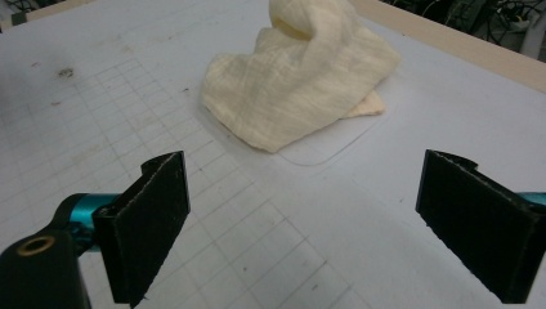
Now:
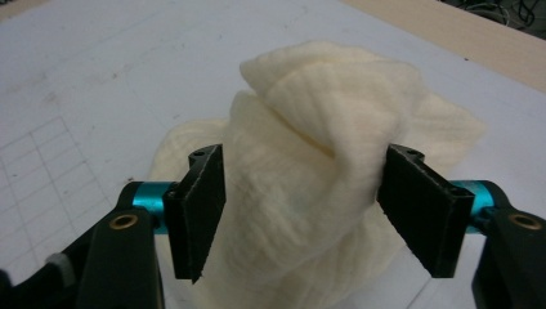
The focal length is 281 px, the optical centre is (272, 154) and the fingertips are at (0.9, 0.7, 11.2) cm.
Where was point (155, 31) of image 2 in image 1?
[196, 14]
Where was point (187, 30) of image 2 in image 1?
[219, 14]
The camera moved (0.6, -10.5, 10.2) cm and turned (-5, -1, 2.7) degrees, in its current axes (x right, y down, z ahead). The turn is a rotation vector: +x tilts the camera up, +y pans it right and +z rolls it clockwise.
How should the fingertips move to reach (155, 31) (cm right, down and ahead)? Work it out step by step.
In image 1: (196, 14)
Lens distortion: small
With the camera's turn undone = (196, 14) rotated by (5, 1, -2.7) degrees = (190, -13)
Disparity in y = -13 − 31 = -44 px
Pixels from centre = -13 − 154 = -167 px
Depth = (focal length × move down − pixels from centre × move ahead) / disparity = (281 × (-10.5) − (-167) × 10.2) / (-44) = (-2950.5 − (-1703.4)) / (-44) = -1247.1 / (-44) = 28.3 cm
Right of the camera ≈ -12.0 cm
Down from the camera ≈ -12.5 cm
Offset = (right, down, depth) − fingertips = (-12.0, -12.5, 28.3) − (0.9, 0.7, 11.2) = (-12.9, -13.2, 17.1) cm
Is that point where the fingertips would close? no
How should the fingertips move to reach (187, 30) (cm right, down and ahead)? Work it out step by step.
In image 1: (219, 14)
Lens distortion: small
With the camera's turn undone = (219, 14) rotated by (5, 1, -2.7) degrees = (214, -15)
Disparity in y = -15 − 30 = -45 px
Pixels from centre = -15 − 154 = -169 px
Depth = (focal length × move down − pixels from centre × move ahead) / disparity = (281 × (-10.5) − (-169) × 10.2) / (-45) = (-2950.5 − (-1723.8)) / (-45) = -1226.7 / (-45) = 27.3 cm
Right of the camera = (x − centre x) × depth / focal length = (187 − 272) × 27.3 / 281 = -8.3 cm
Down from the camera = (y − centre y) × depth / focal length = (30 − 154) × 27.3 / 281 = -12.0 cm
Offset = (right, down, depth) − fingertips = (-8.3, -12.0, 27.3) − (0.9, 0.7, 11.2) = (-9.2, -12.7, 16.1) cm
Is that point where the fingertips would close? no
